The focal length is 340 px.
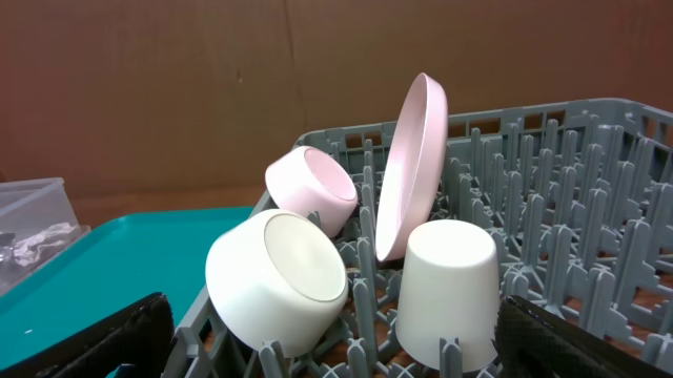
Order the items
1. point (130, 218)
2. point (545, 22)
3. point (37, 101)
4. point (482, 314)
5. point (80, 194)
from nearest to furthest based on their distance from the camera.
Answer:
point (482, 314) → point (545, 22) → point (130, 218) → point (37, 101) → point (80, 194)

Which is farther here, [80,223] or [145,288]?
[80,223]

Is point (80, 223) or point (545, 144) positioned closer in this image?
point (545, 144)

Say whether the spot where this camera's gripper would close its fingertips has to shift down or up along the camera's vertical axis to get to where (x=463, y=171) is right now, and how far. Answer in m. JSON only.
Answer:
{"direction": "up", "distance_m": 0.060}

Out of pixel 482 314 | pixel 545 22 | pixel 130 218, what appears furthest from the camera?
pixel 130 218

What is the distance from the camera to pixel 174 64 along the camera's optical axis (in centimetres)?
59.4

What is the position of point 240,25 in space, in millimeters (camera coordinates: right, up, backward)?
(-150, 261, -548)

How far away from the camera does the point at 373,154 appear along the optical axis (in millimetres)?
575

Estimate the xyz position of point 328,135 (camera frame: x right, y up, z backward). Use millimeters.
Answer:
(-8, 87, -579)

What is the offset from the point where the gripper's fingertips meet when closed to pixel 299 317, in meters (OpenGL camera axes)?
(-0.023, -0.053, -0.135)

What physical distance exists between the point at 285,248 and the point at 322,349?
10.1 centimetres

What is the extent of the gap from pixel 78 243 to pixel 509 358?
624 mm

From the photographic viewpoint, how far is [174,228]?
0.556m

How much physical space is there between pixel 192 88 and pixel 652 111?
680 millimetres

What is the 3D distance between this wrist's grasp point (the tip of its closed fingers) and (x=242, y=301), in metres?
0.152

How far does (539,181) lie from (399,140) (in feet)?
0.612

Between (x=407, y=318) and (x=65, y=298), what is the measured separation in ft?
1.416

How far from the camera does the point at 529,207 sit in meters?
0.318

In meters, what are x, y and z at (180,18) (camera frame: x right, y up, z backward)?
(-0.252, 0.279, -0.558)

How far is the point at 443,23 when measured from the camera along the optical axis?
50.7cm

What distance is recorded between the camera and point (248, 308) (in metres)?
0.226

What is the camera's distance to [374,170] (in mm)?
571

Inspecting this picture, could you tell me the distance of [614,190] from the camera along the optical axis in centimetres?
38.1

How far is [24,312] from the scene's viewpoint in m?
0.412

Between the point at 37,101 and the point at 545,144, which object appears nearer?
the point at 545,144

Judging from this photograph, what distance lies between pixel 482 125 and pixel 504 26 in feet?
0.476

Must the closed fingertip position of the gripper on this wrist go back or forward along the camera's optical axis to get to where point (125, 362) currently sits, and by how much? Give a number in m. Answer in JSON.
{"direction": "back", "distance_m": 0.018}
